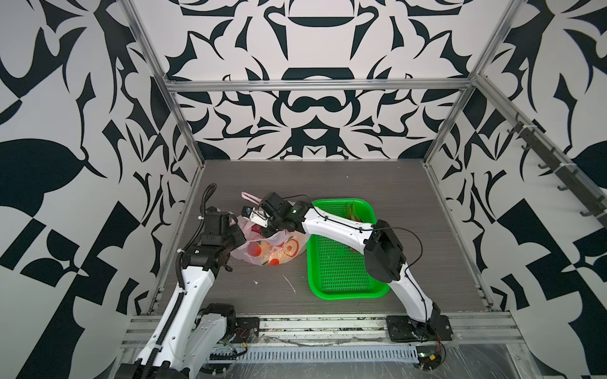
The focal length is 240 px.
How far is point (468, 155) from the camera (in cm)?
98.2
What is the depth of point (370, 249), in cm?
51.9
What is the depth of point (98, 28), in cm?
67.3
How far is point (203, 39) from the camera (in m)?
0.842
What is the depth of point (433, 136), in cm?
118.2
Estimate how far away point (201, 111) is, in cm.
105.7
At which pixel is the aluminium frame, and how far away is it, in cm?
(487, 326), 77.9 cm
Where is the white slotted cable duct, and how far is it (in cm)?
(250, 353), 71.7 cm
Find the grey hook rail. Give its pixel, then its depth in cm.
(573, 181), 56.0 cm
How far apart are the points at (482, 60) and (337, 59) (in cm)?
52.8
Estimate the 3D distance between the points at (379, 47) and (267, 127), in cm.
56.9
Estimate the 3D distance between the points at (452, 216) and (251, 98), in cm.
103.9
